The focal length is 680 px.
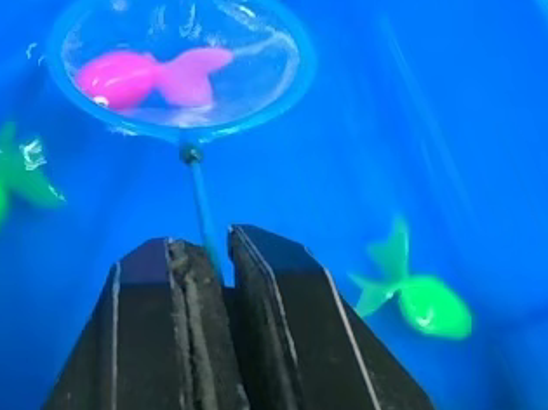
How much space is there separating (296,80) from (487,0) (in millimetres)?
72

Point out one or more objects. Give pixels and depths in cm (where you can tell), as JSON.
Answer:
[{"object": "net", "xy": [181, 75]}, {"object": "pink fish", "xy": [131, 79], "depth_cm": 18.2}]

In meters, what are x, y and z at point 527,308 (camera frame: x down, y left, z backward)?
(0.030, -0.073, -0.212)

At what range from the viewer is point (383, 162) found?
23.7 cm

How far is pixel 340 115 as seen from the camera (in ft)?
0.790

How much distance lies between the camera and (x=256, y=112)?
0.181 metres

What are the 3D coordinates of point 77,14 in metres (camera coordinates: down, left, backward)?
(-0.052, 0.053, -0.181)

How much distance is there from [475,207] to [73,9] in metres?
0.135

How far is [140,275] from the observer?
0.076m

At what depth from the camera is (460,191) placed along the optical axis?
0.750 ft

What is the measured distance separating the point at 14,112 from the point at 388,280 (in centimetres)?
12.6

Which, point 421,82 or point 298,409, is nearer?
point 298,409

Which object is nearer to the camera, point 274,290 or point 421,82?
point 274,290

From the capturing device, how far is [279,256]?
80mm

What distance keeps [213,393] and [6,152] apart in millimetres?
149

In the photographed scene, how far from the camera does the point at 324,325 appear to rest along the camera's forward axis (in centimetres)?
7.0

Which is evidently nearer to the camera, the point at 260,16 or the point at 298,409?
the point at 298,409

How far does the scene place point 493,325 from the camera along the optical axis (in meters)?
0.222
